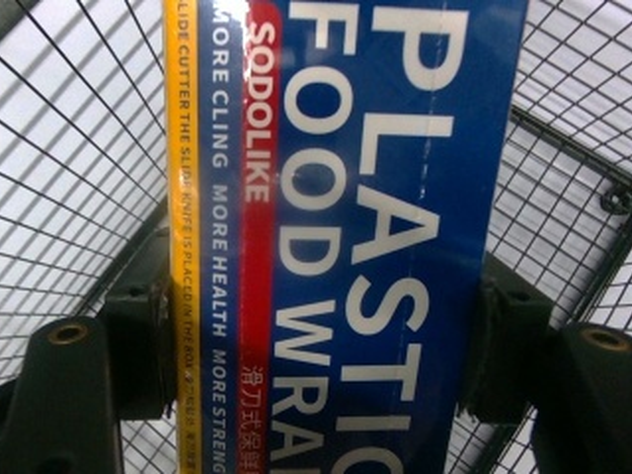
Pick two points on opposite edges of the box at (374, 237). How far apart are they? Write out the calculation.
Real span ≈ 4.5 cm
Endpoints: (172, 237), (484, 237)
Apparent span = 484 - 172 = 312 px
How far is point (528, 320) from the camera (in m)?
0.063
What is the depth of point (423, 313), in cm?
6.4
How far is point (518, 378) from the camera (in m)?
0.064
